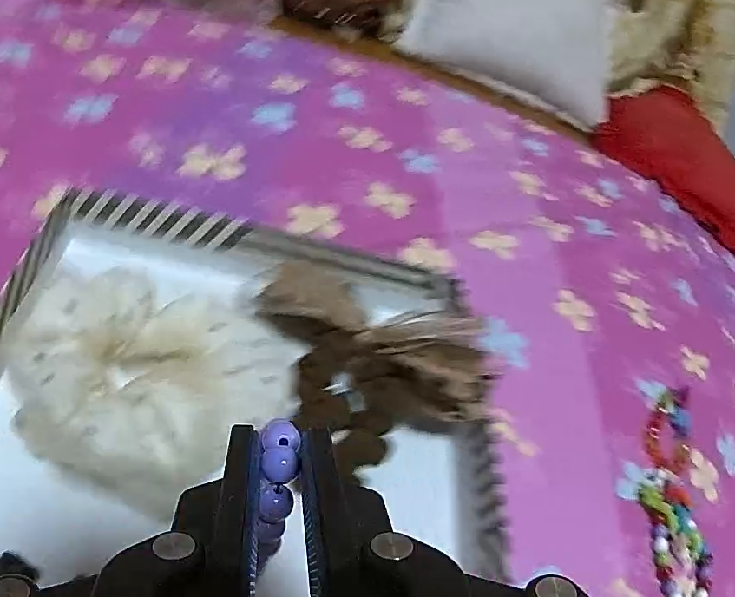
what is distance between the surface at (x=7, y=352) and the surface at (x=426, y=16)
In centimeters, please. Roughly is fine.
82cm
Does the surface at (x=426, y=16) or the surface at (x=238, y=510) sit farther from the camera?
the surface at (x=426, y=16)
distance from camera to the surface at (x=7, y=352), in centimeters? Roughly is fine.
20cm
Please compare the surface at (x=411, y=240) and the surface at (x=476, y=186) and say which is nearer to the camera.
the surface at (x=411, y=240)
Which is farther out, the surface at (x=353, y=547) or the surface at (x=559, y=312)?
the surface at (x=559, y=312)
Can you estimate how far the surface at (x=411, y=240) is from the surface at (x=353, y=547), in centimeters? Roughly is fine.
31cm
